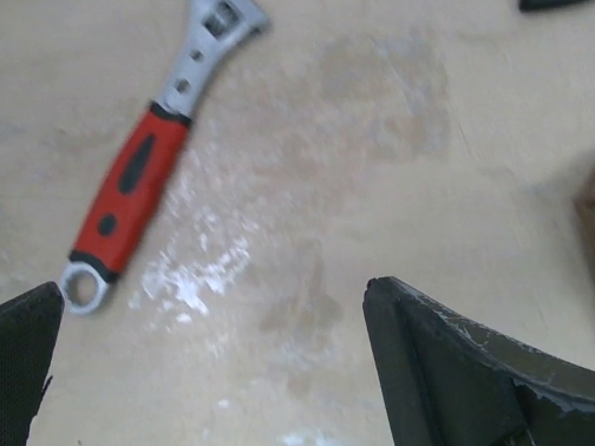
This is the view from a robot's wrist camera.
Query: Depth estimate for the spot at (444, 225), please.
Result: 28.7 centimetres.
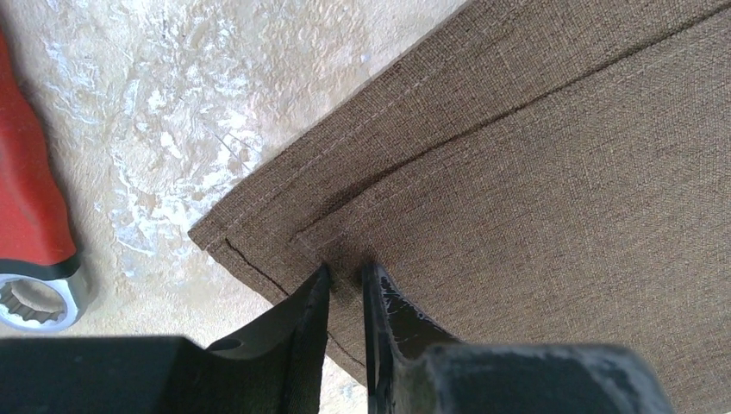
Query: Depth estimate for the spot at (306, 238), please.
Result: 14.4 centimetres.
